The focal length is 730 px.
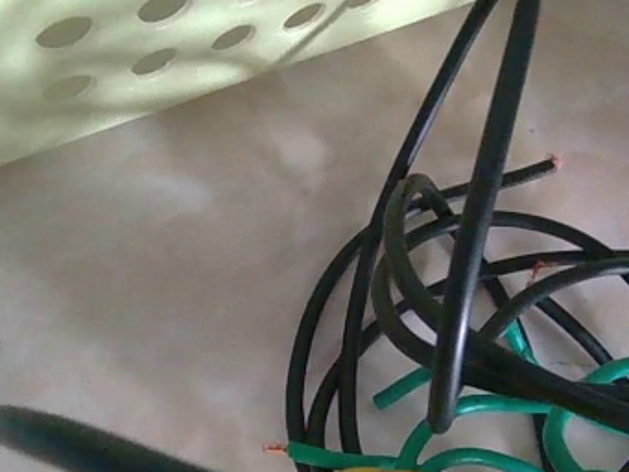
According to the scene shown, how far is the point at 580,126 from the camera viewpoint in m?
0.176

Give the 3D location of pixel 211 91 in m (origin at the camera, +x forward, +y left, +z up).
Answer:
(0.147, 0.020, 0.029)

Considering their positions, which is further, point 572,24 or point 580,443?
point 572,24

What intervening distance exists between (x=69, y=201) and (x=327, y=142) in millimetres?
53

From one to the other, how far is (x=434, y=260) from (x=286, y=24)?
0.185 feet

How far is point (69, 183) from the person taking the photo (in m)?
0.138

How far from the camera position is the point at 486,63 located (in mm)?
175

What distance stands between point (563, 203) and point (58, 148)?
0.360 feet

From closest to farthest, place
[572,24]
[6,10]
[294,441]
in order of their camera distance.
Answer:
[6,10]
[294,441]
[572,24]

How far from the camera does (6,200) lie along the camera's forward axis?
0.442ft

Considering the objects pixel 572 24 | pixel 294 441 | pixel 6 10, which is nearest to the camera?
pixel 6 10

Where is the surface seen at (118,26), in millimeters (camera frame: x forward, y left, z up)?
(107, 28, 30)

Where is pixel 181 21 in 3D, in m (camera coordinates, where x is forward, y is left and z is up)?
(0.114, 0.020, 0.033)

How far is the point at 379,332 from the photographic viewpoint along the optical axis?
14.1 cm

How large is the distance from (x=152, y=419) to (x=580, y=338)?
0.089 metres

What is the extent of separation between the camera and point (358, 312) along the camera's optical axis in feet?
0.444

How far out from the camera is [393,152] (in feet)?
0.522

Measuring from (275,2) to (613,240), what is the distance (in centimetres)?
9.7

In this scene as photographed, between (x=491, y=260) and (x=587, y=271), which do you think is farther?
(x=491, y=260)

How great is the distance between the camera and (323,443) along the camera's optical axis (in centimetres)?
13.1

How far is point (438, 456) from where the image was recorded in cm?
13.3

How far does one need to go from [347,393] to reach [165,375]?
0.107ft
